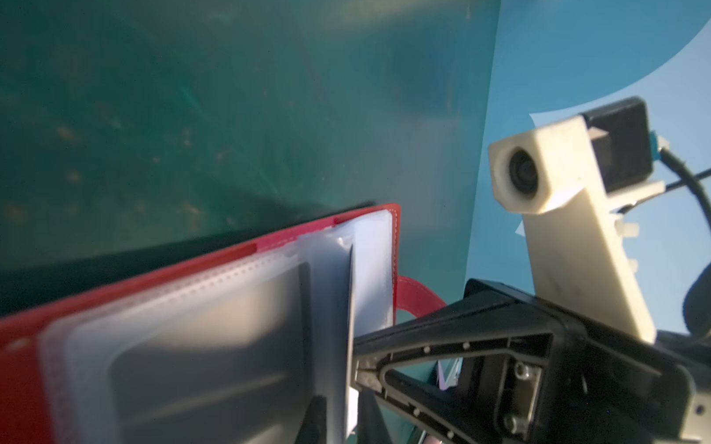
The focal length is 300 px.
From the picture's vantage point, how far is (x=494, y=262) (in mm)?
564

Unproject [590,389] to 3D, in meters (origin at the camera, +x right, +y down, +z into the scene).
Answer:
(0.086, 0.058, 0.113)

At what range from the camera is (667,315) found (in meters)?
0.49

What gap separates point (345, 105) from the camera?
0.363 feet

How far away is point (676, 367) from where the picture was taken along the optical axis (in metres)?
0.09

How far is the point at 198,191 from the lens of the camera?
0.205 ft

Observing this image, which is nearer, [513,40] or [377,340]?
[377,340]

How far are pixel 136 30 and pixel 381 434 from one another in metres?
0.09

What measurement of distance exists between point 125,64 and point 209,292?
0.141 feet

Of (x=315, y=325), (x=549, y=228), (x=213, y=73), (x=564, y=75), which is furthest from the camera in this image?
(x=564, y=75)

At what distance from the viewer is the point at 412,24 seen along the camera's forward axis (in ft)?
0.53

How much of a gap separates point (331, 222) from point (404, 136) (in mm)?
86

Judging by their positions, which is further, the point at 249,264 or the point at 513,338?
the point at 513,338

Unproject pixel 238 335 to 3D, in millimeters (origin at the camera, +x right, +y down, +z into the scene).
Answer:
(-29, 27, 72)

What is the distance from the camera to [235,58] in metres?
0.07

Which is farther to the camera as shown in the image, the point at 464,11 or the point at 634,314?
the point at 464,11

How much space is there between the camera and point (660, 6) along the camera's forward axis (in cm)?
47.8

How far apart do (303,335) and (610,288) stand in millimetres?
107

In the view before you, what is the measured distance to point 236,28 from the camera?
2.58 inches

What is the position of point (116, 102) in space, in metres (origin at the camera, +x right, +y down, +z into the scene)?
(-0.040, -0.019, 0.047)

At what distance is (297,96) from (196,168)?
0.127 ft

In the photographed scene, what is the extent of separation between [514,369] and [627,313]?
0.136ft

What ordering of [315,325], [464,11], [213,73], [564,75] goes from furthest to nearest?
[564,75], [464,11], [315,325], [213,73]
